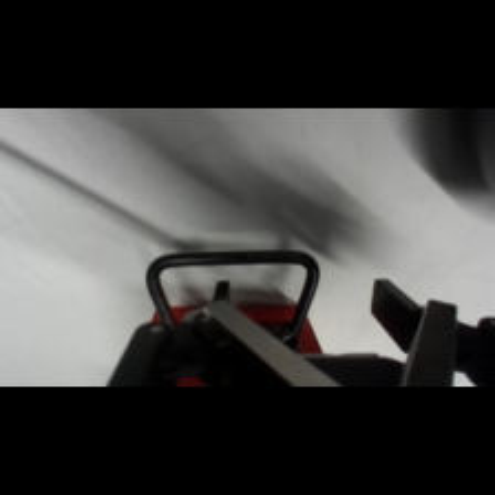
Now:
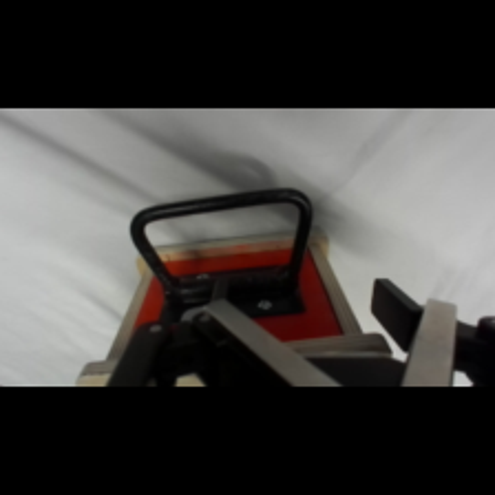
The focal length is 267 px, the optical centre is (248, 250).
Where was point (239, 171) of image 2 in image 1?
hidden
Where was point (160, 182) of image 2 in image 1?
hidden
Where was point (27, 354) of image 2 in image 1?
out of view
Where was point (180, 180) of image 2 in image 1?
hidden
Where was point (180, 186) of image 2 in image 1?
hidden
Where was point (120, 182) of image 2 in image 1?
hidden
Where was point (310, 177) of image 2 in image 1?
hidden
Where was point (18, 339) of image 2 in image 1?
out of view
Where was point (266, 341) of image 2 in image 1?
on the gripper
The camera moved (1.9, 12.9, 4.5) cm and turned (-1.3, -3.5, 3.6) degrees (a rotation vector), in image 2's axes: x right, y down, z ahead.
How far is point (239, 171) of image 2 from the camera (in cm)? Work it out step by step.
Match in image 1: hidden, so can't triangulate
Estimated depth ≈ 18.8 cm
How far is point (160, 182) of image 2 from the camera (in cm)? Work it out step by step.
Match in image 1: hidden, so can't triangulate
Estimated depth ≈ 19.0 cm
